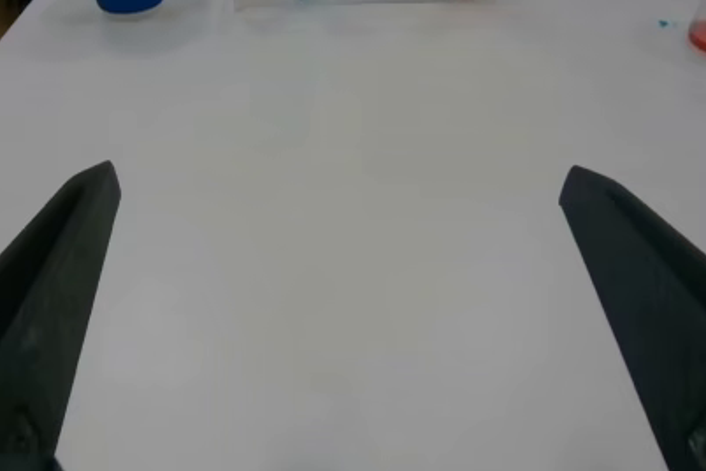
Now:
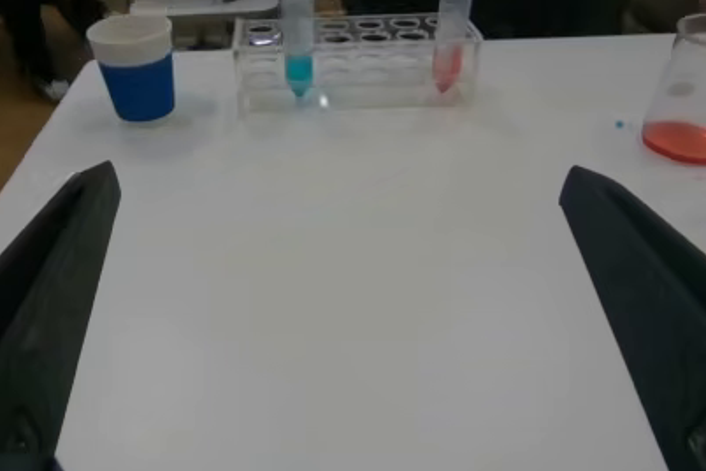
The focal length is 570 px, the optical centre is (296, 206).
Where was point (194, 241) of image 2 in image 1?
[181, 138]
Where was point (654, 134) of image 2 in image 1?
[703, 32]
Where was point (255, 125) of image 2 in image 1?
[253, 21]
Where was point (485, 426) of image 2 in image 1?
[515, 336]
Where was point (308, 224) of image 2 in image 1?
[311, 121]
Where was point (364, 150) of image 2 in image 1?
[375, 47]
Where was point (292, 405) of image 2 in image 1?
[290, 311]
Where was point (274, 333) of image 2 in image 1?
[271, 234]
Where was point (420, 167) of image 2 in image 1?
[438, 65]
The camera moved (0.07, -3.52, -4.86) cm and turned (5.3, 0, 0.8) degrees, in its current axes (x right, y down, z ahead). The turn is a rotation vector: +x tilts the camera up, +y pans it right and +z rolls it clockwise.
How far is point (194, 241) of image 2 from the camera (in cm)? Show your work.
In image 1: (181, 138)
Lens distortion: small
Corrected for the turn = (181, 138) rotated by (-5.3, 0, -0.8) degrees = (181, 193)
Disparity in y = 193 − 241 = -48 px
Pixels from centre = 193 − 206 = -13 px
Depth = (focal length × move down − pixels from centre × move ahead) / disparity = (570 × (-3.52) − (-13) × (-4.86)) / (-48) = (-2006.4 − 63.18) / (-48) = -2069.58 / (-48) = 43.1 cm
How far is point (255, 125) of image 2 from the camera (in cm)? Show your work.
In image 1: (253, 21)
Lens distortion: small
Corrected for the turn = (253, 21) rotated by (-5.3, 0, -0.8) degrees = (252, 78)
Disparity in y = 78 − 125 = -47 px
Pixels from centre = 78 − 206 = -128 px
Depth = (focal length × move down − pixels from centre × move ahead) / disparity = (570 × (-3.52) − (-128) × (-4.86)) / (-47) = (-2006.4 − 622.08) / (-47) = -2628.48 / (-47) = 55.9 cm
